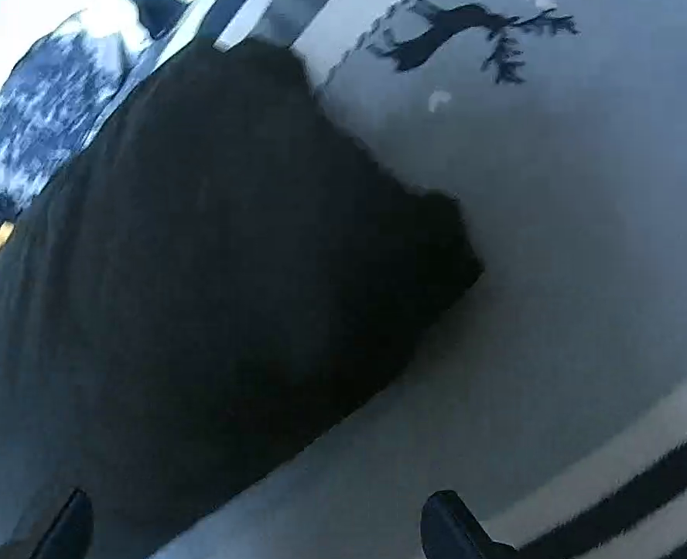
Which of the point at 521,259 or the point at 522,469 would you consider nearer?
the point at 522,469

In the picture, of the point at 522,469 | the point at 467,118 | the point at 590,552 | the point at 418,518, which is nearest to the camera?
the point at 590,552

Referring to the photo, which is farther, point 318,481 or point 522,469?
point 318,481

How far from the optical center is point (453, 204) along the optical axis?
177 millimetres

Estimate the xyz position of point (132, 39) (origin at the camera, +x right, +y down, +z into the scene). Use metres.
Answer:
(-0.300, -0.388, 0.623)

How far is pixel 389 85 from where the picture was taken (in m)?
0.224

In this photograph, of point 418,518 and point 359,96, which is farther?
point 359,96

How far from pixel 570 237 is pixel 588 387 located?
4.8 centimetres

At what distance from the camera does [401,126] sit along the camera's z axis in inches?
8.25

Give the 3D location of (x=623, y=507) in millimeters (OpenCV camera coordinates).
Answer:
(84, 58, 108)

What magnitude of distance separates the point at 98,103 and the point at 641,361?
2.689ft

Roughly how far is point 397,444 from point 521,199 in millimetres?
100

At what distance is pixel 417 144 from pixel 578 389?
4.71 inches

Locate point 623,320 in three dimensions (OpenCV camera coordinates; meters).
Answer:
(0.085, 0.008, 0.126)

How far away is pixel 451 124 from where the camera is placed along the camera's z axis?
190 mm

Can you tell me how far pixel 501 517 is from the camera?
13.2 centimetres

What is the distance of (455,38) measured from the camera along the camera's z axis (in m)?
0.205

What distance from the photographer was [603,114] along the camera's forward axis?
14.7 centimetres

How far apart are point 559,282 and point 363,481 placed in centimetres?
10.4

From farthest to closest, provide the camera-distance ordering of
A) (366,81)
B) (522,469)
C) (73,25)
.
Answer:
(73,25), (366,81), (522,469)

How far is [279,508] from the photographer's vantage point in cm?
19.8

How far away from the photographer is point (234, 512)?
218 millimetres

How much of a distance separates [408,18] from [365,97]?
5.7 centimetres
